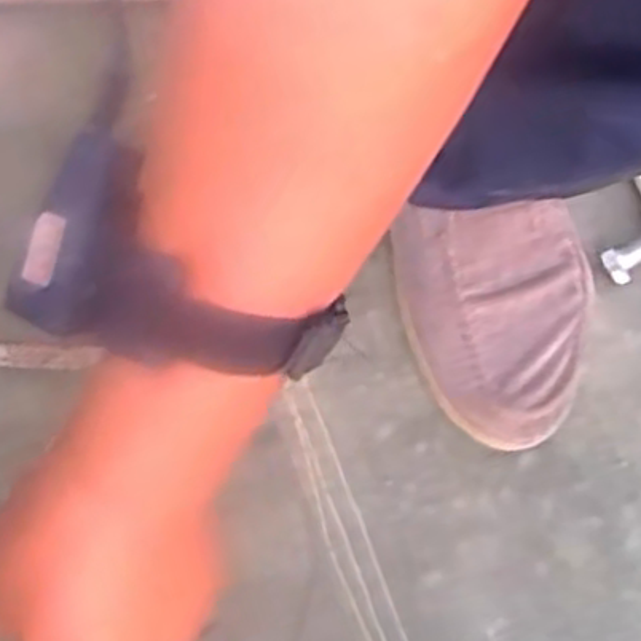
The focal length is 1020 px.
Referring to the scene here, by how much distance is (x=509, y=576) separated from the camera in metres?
0.526

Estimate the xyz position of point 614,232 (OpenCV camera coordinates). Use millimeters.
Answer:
(169, -51, 605)

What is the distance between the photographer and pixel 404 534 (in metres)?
0.531

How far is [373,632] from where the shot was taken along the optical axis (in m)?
0.510

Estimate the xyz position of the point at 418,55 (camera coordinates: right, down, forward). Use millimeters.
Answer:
(24, -65, 253)

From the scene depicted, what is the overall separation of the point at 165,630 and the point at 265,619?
15.7 centimetres

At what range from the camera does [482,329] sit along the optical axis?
1.754ft

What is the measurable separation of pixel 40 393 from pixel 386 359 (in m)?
0.189

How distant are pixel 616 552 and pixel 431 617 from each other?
3.93 inches

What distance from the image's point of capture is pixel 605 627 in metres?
0.517

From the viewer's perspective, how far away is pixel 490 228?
0.533m

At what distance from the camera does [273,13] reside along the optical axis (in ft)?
0.837

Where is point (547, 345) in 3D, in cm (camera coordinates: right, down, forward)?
(11.6, 1.2, 53.9)

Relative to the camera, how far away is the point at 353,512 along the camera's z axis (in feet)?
1.746

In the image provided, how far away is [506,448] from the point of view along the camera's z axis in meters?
0.538

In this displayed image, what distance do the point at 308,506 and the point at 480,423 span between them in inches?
3.90
